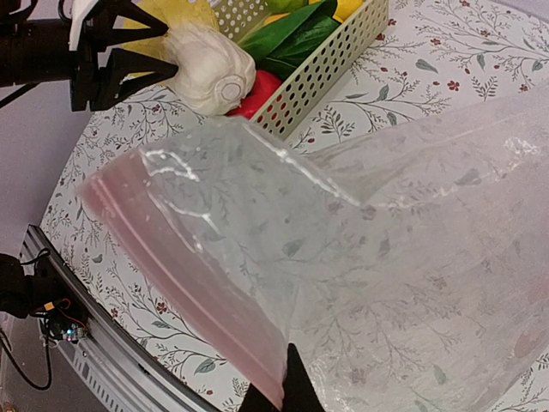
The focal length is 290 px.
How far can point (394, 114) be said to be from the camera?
0.313m

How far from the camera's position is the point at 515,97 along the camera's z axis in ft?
0.875

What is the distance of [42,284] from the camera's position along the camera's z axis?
360 mm

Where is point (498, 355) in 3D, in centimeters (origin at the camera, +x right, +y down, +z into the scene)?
(22.3, 15.1, 20.6)

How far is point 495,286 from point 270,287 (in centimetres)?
23.4

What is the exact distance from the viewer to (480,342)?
0.714ft

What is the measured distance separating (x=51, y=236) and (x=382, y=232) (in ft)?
1.891

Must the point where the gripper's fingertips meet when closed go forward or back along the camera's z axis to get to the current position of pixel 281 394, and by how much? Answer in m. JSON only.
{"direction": "back", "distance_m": 0.030}

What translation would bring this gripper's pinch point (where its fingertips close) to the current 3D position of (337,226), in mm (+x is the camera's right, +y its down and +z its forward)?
(61, -30, 199)

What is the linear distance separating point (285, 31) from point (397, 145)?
6.84 inches

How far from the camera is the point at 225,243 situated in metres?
0.302

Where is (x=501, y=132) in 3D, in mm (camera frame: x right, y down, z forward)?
(263, -84, 264)

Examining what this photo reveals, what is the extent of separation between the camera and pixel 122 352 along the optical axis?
0.335 meters

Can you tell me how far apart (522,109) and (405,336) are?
0.306 m

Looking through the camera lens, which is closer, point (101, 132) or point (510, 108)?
point (510, 108)

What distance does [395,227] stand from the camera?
0.911ft

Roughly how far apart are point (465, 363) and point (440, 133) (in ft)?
0.812

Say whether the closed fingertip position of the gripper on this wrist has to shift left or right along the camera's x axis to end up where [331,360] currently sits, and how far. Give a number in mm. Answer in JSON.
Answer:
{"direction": "right", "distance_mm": 54}

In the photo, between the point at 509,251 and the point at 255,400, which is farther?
the point at 509,251

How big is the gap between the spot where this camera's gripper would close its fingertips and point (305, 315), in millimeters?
199

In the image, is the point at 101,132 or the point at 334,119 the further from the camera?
the point at 101,132

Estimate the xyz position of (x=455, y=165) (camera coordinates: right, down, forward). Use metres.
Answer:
(0.195, -0.043, 0.274)

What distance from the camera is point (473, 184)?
26.3 cm

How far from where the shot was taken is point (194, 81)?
0.769ft

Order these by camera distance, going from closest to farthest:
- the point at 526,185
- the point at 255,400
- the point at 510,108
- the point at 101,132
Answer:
the point at 255,400, the point at 526,185, the point at 510,108, the point at 101,132

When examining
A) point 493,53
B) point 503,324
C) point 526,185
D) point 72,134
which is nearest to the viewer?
point 503,324

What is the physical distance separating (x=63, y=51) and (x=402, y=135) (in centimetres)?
34.4
